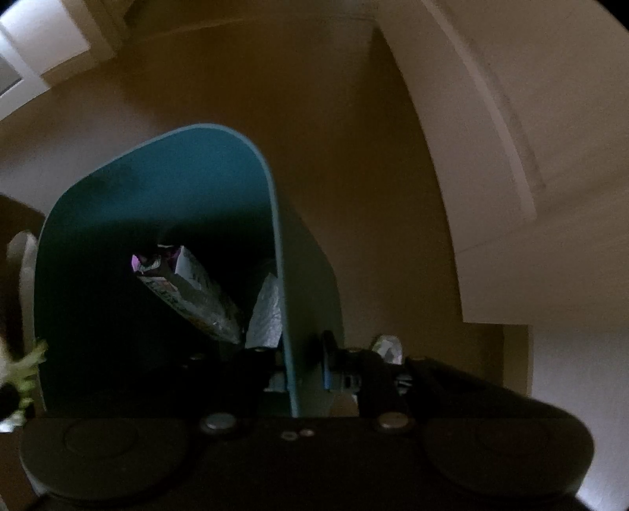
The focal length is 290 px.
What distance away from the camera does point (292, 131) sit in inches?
17.78

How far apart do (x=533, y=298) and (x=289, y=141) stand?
42.0 centimetres

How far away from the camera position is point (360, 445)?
0.157ft

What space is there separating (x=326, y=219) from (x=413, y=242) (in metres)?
0.138

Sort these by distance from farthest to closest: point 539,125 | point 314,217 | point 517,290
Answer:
point 314,217
point 517,290
point 539,125

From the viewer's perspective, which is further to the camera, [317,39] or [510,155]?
[317,39]

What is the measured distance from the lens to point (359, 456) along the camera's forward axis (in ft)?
0.146

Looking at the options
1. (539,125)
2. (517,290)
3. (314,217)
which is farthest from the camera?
(314,217)

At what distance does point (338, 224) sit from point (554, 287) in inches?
12.04

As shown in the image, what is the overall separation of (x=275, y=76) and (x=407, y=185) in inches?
12.82

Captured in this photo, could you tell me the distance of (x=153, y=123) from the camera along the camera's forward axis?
1.511 ft

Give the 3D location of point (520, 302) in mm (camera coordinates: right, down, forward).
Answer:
(253, 39, 280)

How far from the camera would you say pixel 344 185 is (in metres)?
0.438

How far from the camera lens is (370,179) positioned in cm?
44.0

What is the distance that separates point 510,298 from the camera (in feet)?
0.982

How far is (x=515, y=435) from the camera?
4.2 centimetres

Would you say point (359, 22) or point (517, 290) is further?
point (359, 22)

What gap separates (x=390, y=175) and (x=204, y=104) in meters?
0.364

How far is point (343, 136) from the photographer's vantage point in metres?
0.450

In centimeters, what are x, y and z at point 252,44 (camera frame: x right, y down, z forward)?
(-12.0, -49.2, 49.2)

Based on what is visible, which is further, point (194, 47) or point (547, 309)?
point (194, 47)

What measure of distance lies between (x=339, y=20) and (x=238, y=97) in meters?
0.351

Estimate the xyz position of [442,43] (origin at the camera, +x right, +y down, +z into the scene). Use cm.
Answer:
(21.1, -35.4, 31.8)
